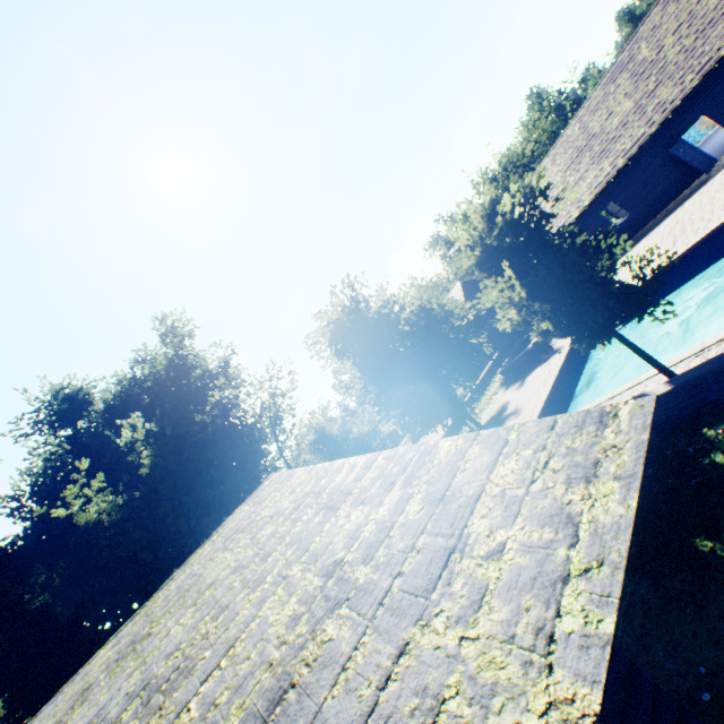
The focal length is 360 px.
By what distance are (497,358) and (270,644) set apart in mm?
30397

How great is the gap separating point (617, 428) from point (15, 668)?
135 feet

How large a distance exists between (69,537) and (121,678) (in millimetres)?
37268

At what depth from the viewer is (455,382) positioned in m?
12.3

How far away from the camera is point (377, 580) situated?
259cm

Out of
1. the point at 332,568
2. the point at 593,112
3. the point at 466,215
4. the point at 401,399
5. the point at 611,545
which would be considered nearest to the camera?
the point at 611,545

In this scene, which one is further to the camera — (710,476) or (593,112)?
(593,112)

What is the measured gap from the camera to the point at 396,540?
2.84 meters

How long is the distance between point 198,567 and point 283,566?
3.23 m

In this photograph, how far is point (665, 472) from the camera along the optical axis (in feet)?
22.0

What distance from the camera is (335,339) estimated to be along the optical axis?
12.8 meters

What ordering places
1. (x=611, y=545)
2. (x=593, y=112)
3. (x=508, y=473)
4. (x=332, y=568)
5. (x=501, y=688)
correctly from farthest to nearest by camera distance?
(x=593, y=112)
(x=332, y=568)
(x=508, y=473)
(x=611, y=545)
(x=501, y=688)

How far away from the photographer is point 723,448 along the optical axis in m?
5.98

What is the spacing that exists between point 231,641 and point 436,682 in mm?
2462

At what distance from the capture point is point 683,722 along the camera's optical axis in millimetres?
2836

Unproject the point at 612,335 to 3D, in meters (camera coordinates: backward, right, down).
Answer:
(-8.27, 5.72, -0.61)

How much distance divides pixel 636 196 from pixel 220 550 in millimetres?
27331

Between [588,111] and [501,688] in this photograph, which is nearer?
[501,688]

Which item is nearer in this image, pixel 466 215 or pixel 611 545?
pixel 611 545

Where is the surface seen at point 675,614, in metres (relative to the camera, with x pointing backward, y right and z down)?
(-4.86, 4.22, 3.40)

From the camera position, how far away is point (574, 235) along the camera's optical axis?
25.3ft

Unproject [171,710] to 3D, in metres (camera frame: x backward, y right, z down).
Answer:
(-3.03, -1.60, 2.92)

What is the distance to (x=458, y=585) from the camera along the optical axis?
6.76 feet
